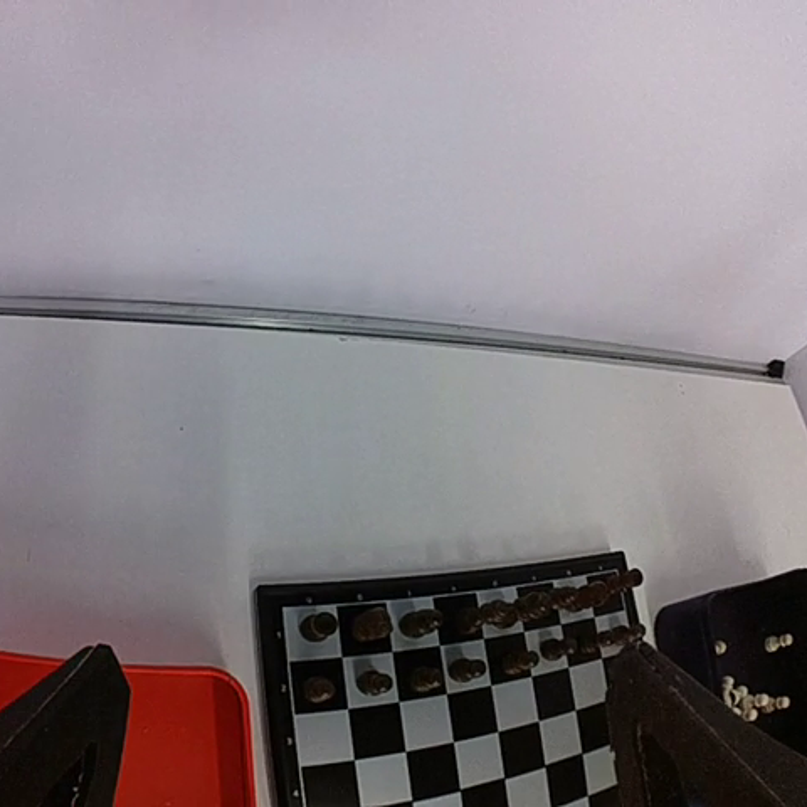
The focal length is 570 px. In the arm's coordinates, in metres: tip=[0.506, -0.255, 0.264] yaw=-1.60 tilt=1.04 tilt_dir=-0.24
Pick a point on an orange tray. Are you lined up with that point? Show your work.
Orange tray: pixel (189, 718)
Where the gripper would land, going straight down: (221, 700)
Offset right in the image ≈ -0.018 m
Offset up in the image ≈ -0.014 m
Image right, in the arm's axes = (cos(yaw), sin(yaw)) = (cos(-1.60), sin(-1.60)) = (-0.029, -1.000)
Image up, in the arm's axes = (-sin(yaw), cos(yaw)) = (1.000, -0.029)
Move = offset right × image right + offset up × image up = -0.018 × (-0.029, -1.000) + (-0.014) × (1.000, -0.029) = (-0.013, 0.018) m
Target = tip + move = (0.506, -0.255) + (-0.013, 0.018) = (0.493, -0.237) m
Length of the move = √((-0.013)² + 0.018²) = 0.022 m
Lined up (within 0.02 m)? 0.022 ≥ 0.02, so no
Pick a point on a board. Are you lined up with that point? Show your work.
Board: pixel (491, 740)
Where the gripper would land, going straight down: (221, 700)
Offset right in the image ≈ 0.167 m
Offset up in the image ≈ -0.025 m
Image right, in the arm's axes = (cos(yaw), sin(yaw)) = (cos(-1.60), sin(-1.60)) = (-0.029, -1.000)
Image up, in the arm's axes = (-sin(yaw), cos(yaw)) = (1.000, -0.029)
Move = offset right × image right + offset up × image up = 0.167 × (-0.029, -1.000) + (-0.025) × (1.000, -0.029) = (-0.030, -0.166) m
Target = tip + move = (0.506, -0.255) + (-0.030, -0.166) = (0.476, -0.421) m
Length of the move = √((-0.030)² + (-0.166)²) = 0.169 m
Lined up (within 0.02 m)? 0.169 ≥ 0.02, so no
